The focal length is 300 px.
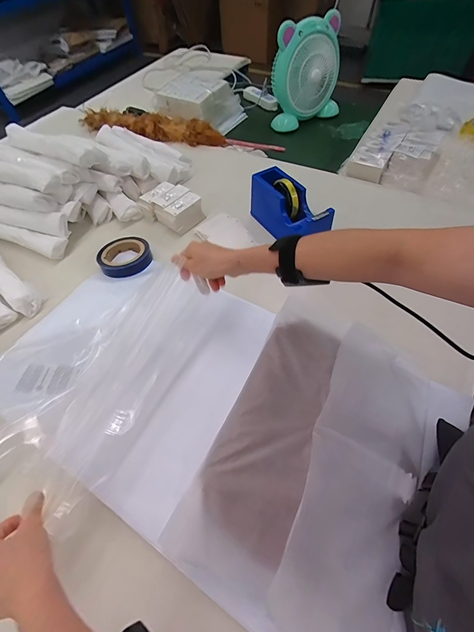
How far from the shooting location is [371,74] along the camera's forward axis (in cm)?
219.6

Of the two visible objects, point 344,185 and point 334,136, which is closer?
point 344,185

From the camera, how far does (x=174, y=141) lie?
968mm

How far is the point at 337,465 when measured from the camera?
367 mm

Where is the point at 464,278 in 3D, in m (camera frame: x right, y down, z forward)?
(0.199, -0.033, 0.263)

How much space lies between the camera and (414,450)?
40.4cm

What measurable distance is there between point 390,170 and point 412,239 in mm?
587

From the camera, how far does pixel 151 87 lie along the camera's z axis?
122.0 centimetres

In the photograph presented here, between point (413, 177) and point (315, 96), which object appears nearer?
point (413, 177)

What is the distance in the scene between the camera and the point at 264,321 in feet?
1.883

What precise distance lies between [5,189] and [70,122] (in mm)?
528

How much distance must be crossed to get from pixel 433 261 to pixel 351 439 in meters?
0.242

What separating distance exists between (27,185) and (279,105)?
84.3 centimetres

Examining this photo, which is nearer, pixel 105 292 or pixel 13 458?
pixel 13 458

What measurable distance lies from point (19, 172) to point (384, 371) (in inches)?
30.99

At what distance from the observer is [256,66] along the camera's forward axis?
2.264m

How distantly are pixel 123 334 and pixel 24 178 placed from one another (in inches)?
16.74

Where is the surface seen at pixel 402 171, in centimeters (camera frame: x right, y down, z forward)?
(42.2, -36.7, 76.4)

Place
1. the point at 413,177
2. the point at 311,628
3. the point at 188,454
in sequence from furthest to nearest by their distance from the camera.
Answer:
the point at 413,177
the point at 188,454
the point at 311,628

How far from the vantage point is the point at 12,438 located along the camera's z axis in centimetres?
40.9

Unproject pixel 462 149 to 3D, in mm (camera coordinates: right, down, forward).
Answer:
(604, -444, 803)

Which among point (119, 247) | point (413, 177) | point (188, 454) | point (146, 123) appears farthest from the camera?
point (146, 123)

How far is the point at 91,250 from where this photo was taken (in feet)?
2.373
